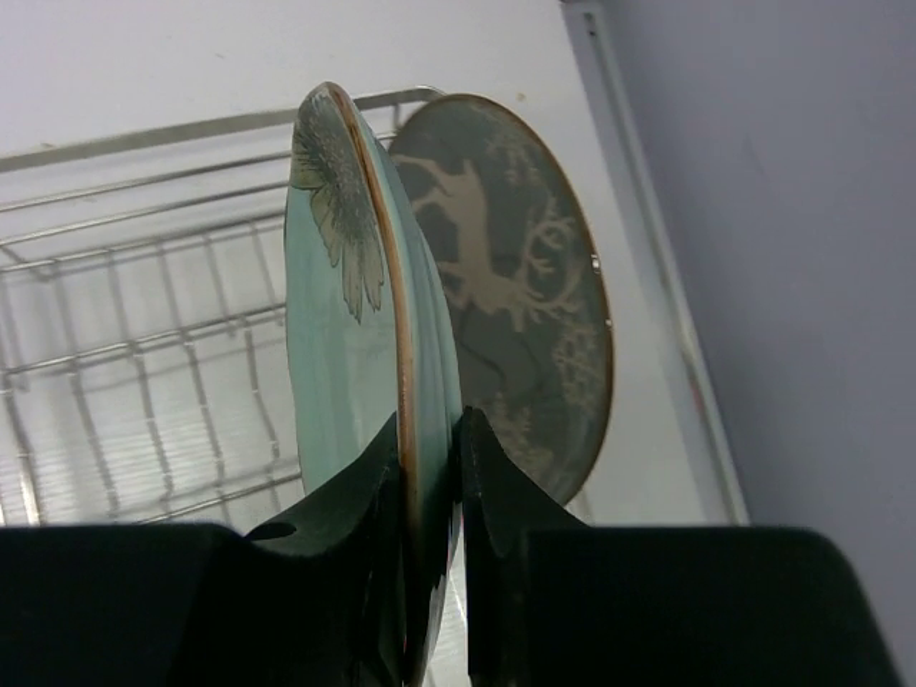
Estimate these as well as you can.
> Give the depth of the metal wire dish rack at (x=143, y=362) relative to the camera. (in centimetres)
About 36.6 centimetres.
